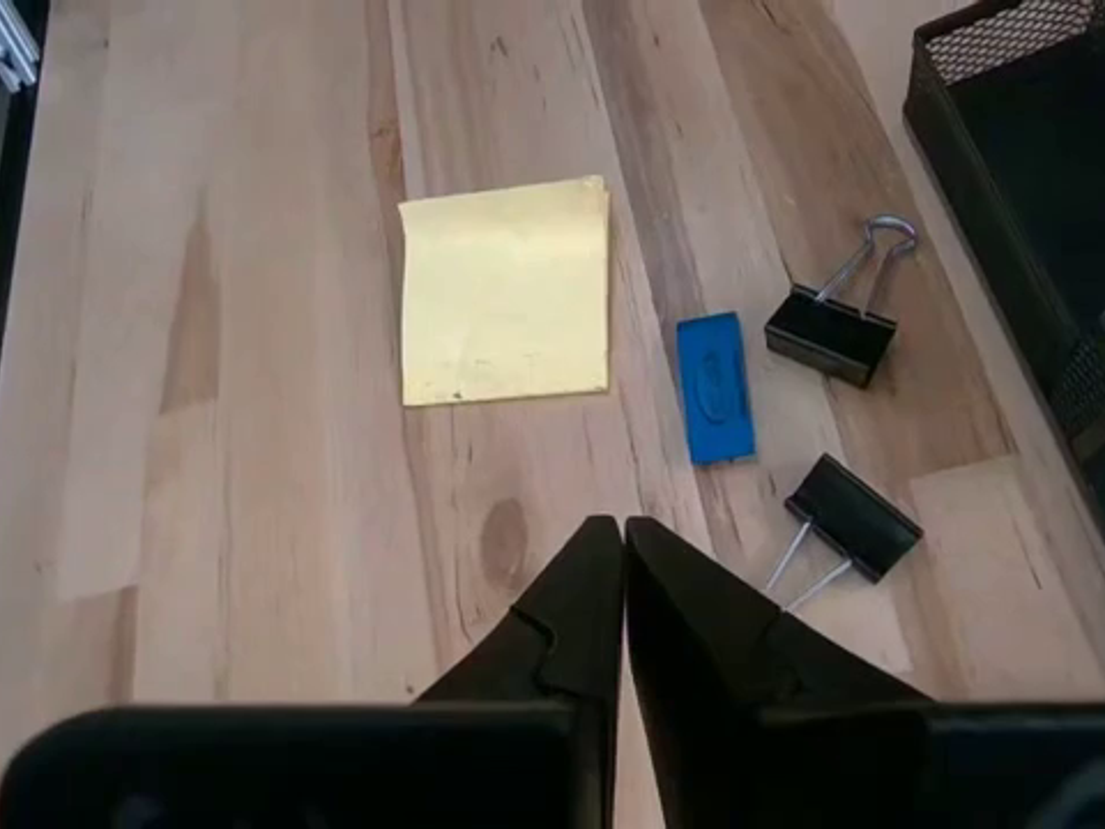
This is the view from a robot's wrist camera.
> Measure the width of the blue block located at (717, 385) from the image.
The blue block located at (717, 385): about 20 millimeters.
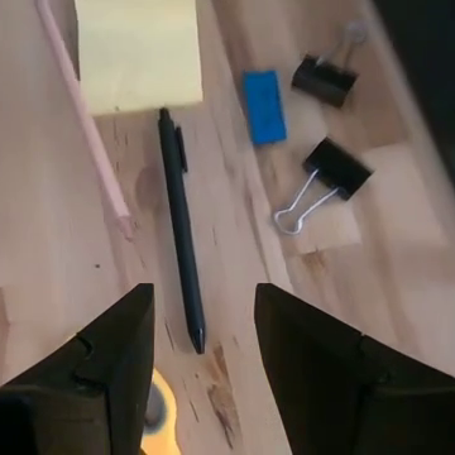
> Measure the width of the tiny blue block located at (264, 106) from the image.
The tiny blue block located at (264, 106): about 22 millimeters.
